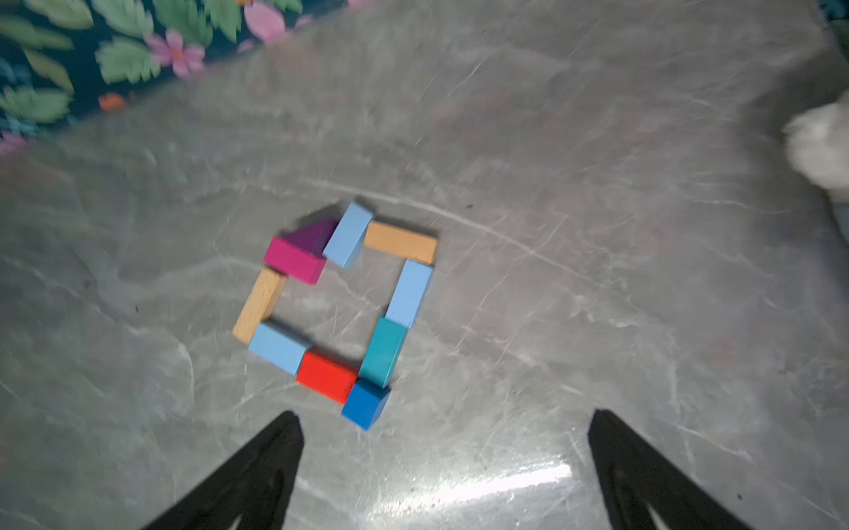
<question>How far should I advance the hand so its fingertips are level with the light blue block at (281, 348)? Give it in centimeters.</question>
<answer>17.8 cm</answer>
<question>gripper pushed 30 cm where it points... still short of the red block at (325, 376)?</question>
<answer>no</answer>
<question>How much approach distance remains between the fingertips and the tan block at (266, 291)? Give it in centimeters.</question>
<answer>21.1 cm</answer>
<question>In order to align with the red block at (325, 376), should the arm translate left or right?</question>
<answer>left</answer>
<question>Operator check: the tan block at (266, 291) left or right of TCP?</question>
<answer>left</answer>
<question>Would the gripper have to move left or right to meet the light blue block at (281, 348)?</question>
<answer>left</answer>
